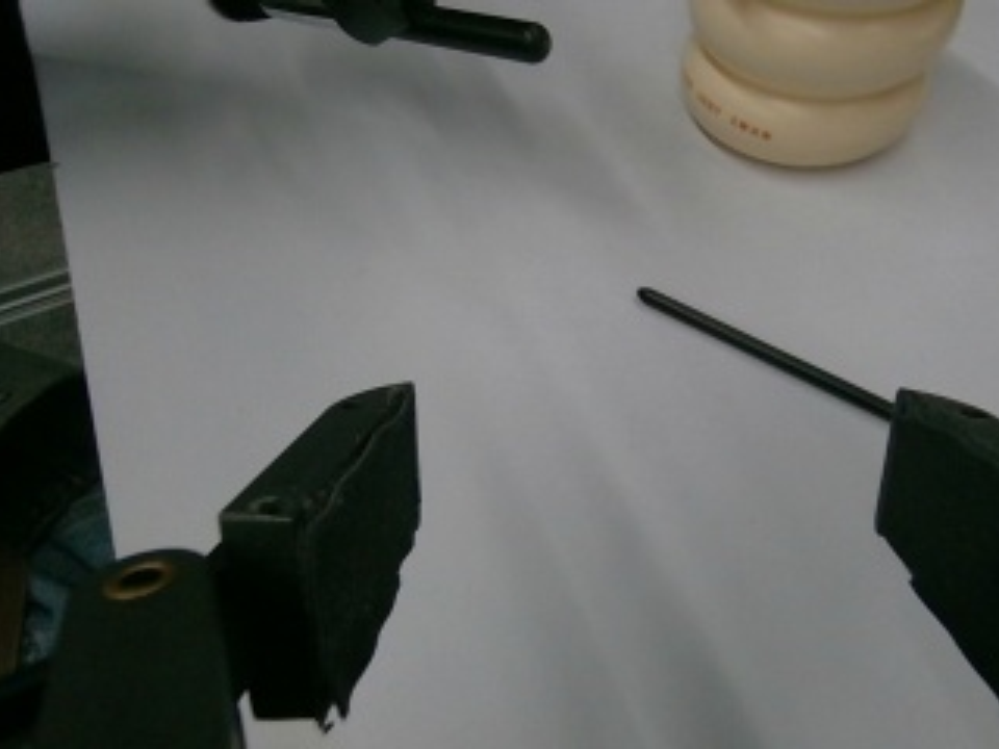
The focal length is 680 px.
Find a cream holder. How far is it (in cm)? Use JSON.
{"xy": [807, 70], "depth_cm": 24.0}
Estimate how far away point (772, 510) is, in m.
0.205
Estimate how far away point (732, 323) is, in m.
0.243
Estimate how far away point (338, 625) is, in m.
0.072
